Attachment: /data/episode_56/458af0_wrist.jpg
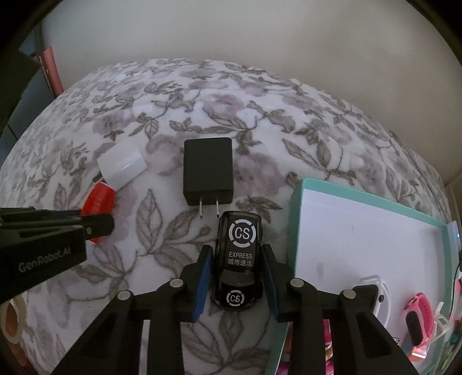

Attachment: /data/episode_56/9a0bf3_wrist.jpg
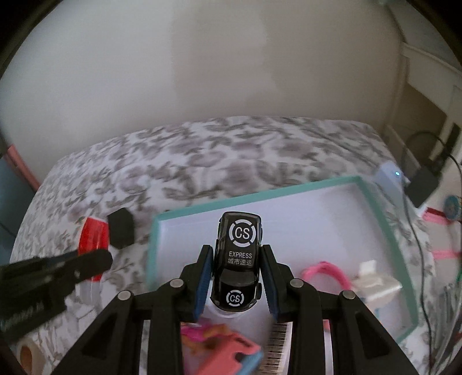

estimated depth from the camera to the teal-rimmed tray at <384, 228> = 16.5 cm
